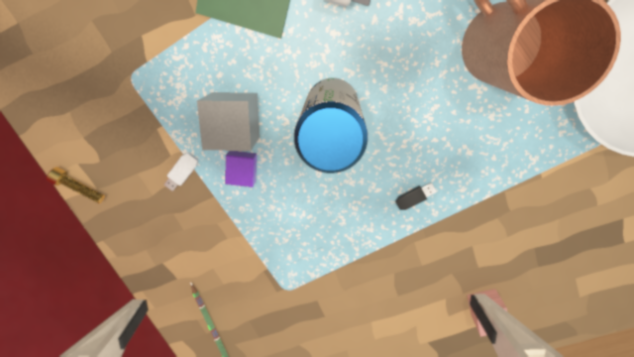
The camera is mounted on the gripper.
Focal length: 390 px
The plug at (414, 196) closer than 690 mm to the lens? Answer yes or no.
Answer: Yes
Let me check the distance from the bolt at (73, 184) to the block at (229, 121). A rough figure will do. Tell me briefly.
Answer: About 210 mm.
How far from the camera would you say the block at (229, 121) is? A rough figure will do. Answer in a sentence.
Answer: I'd say 363 mm.
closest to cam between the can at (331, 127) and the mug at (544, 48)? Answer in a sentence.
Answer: I'd say the can.
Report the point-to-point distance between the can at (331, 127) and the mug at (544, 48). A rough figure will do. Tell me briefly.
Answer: Roughly 232 mm.
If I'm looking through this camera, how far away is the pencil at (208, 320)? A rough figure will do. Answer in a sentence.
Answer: The camera is 504 mm from the pencil at (208, 320).
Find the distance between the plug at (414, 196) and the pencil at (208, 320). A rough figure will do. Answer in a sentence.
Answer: They're about 304 mm apart.
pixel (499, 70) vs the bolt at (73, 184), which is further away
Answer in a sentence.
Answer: The bolt at (73, 184) is further away.
